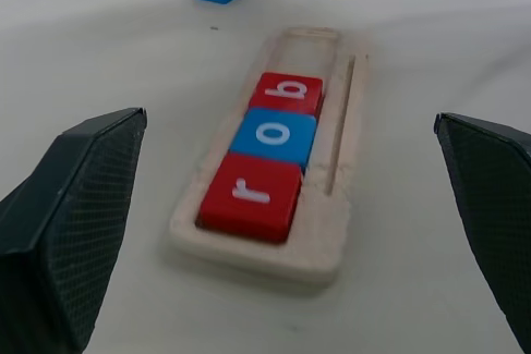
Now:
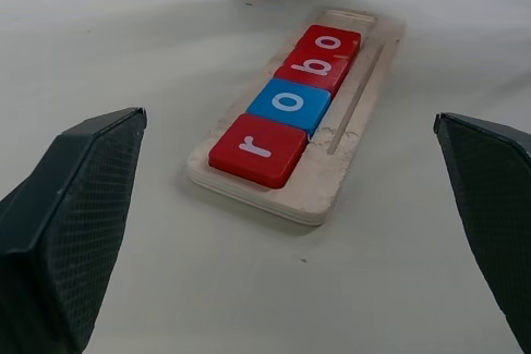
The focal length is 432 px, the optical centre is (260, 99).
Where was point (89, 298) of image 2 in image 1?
on the gripper
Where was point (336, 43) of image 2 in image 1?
moved
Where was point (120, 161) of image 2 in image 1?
on the gripper
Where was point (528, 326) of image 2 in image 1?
on the gripper
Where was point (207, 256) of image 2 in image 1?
[203, 337]
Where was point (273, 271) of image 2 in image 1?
[282, 349]
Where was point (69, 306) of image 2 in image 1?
on the gripper
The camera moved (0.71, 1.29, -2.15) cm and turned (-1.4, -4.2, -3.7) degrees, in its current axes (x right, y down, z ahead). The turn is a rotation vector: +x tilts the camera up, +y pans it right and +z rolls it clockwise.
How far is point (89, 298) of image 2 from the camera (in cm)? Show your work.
Same point in image 1: it moves with the camera, so can't triangulate
Depth by eye: about 7.1 cm
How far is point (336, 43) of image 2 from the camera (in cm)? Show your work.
Same point in image 1: it moved, so can't triangulate
Depth by eye: about 25.2 cm
